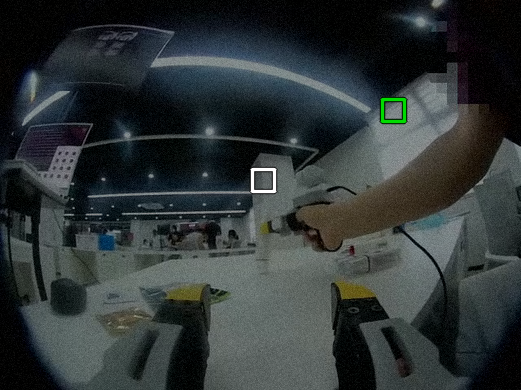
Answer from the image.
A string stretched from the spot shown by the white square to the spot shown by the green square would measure 2.67 meters.
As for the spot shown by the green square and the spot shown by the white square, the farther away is the spot shown by the white square.
